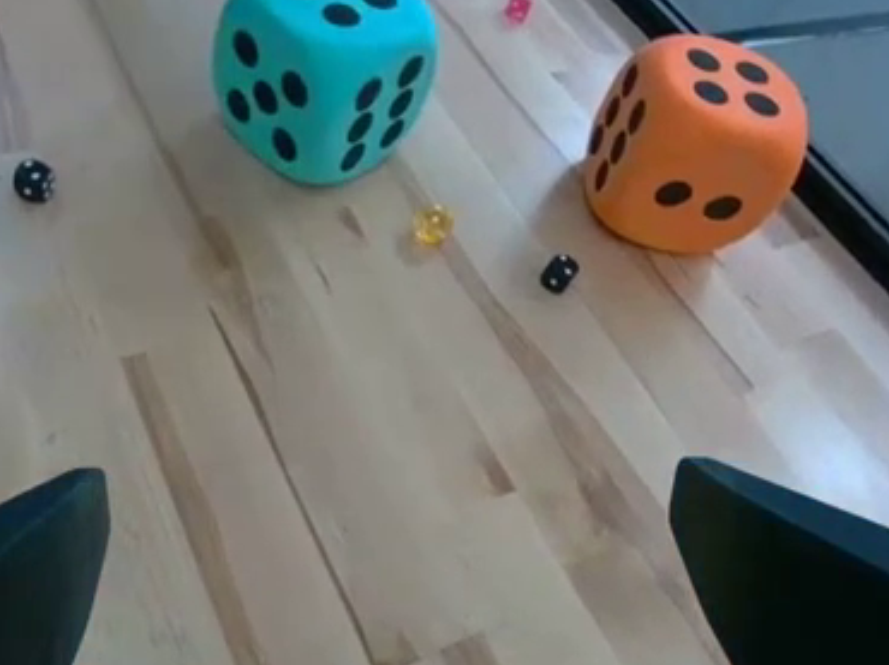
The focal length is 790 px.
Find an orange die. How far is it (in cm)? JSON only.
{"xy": [700, 138], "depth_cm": 35.6}
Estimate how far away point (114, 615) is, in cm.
26.9
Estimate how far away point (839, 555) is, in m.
0.077
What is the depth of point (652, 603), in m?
0.307
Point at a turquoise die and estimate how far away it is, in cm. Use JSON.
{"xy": [325, 34], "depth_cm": 32.4}
